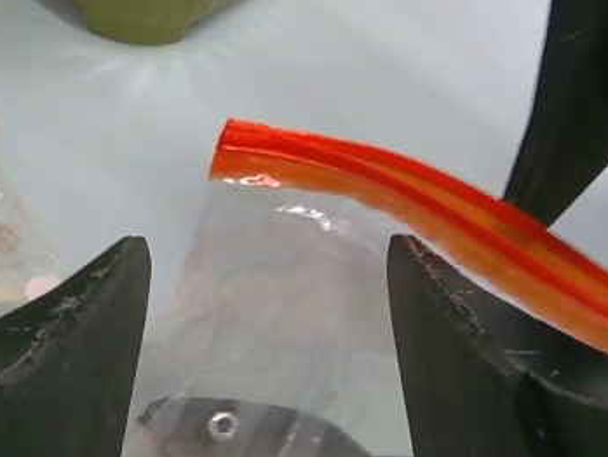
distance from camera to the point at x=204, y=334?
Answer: 355 millimeters
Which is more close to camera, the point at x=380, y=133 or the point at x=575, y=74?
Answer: the point at x=575, y=74
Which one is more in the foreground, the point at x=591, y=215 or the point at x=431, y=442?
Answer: the point at x=431, y=442
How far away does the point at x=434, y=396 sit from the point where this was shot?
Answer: 117 millimeters
